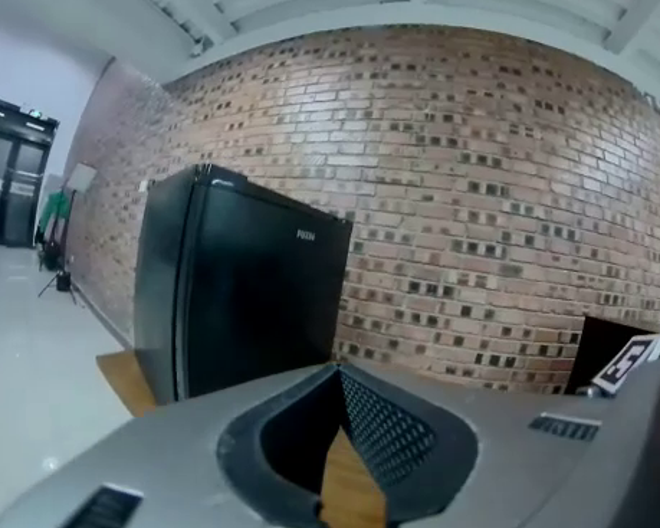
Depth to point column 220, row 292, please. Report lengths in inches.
I'd say 12.0 in.

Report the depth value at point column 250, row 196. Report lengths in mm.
It's roughly 315 mm from the lens.

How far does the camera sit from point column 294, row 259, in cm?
Maybe 41.8 cm.

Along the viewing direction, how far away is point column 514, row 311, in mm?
Close to 703 mm.

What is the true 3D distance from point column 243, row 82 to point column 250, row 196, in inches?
About 55.4 in, straight-line.

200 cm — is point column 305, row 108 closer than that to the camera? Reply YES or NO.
YES

